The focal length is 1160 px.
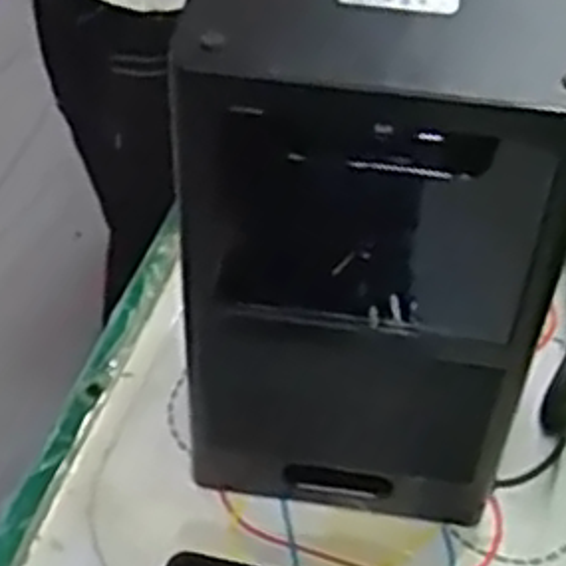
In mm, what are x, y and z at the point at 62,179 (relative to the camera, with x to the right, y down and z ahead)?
(-360, -168, 1897)

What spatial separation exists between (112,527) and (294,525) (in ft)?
0.39

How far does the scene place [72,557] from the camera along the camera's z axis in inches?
29.37

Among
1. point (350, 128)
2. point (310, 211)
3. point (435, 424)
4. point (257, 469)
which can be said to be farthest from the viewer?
point (257, 469)

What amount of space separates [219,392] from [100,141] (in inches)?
14.79

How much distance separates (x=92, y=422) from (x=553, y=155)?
425 mm

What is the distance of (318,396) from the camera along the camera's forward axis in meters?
0.67

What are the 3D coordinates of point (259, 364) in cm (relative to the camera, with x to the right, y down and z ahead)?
(-1.4, 4.6, 66.1)

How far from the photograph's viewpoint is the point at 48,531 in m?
0.75

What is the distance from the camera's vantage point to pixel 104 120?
0.95m

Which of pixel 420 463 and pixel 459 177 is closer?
pixel 459 177

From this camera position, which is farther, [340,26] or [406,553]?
[406,553]

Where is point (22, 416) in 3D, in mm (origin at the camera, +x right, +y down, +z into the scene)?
(-447, 229, 1988)

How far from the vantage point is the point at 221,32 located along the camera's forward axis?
0.53 m

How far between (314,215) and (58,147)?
1.36 metres

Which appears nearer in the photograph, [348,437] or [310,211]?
[310,211]

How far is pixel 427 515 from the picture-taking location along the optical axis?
0.75 meters

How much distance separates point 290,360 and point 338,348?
0.03m

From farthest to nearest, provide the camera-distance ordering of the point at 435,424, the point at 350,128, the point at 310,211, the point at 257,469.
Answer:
the point at 257,469, the point at 435,424, the point at 310,211, the point at 350,128

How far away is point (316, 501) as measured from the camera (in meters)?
0.76

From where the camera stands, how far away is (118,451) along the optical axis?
0.80m

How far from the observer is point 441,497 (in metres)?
0.73

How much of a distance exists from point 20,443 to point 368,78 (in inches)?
63.11
